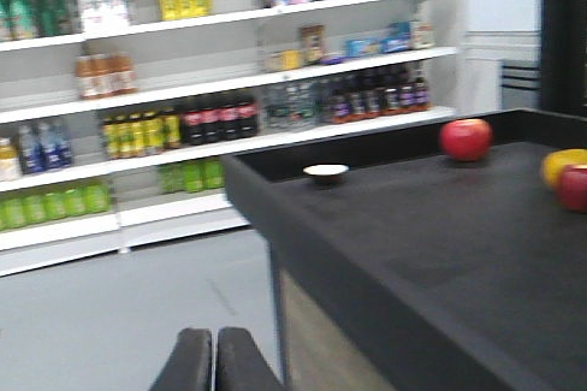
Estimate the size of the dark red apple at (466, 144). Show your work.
Actual size ≈ 8.7 cm
Edges: (466, 119), (466, 160)
Size in the image = 160 − 119 = 41 px
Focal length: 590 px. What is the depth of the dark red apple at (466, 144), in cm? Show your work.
Distance from the camera = focal length × actual size / size in the image = 590 × 8.7 / 41 = 125.2 cm
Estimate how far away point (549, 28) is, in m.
1.268
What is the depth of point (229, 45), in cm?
306.9
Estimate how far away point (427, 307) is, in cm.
56.2
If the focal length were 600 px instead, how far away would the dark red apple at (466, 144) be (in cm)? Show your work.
Distance from the camera = focal length × actual size / size in the image = 600 × 8.7 / 41 = 127.3 cm
